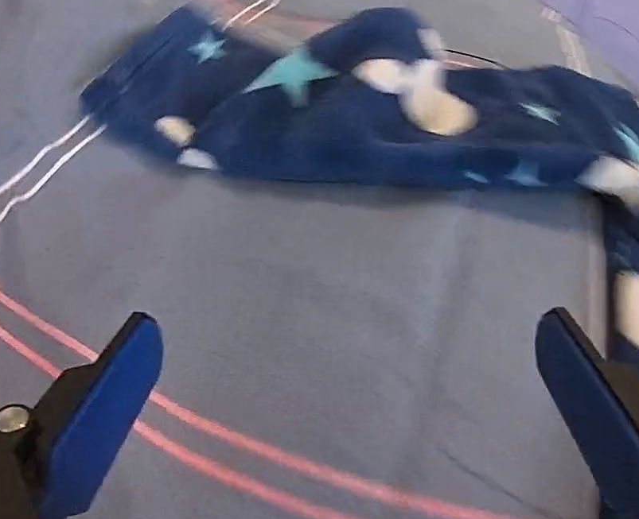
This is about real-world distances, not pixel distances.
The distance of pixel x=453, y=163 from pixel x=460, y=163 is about 4 mm.
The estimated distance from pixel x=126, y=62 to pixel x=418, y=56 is 193 mm.
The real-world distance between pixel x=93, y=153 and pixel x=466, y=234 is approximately 212 mm.
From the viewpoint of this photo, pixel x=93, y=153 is 260 mm away.
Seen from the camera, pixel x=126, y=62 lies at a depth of 287 mm.
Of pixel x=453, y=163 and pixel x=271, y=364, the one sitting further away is pixel x=453, y=163.
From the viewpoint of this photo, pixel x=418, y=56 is 290 mm away.
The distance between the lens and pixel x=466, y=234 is 238 mm.
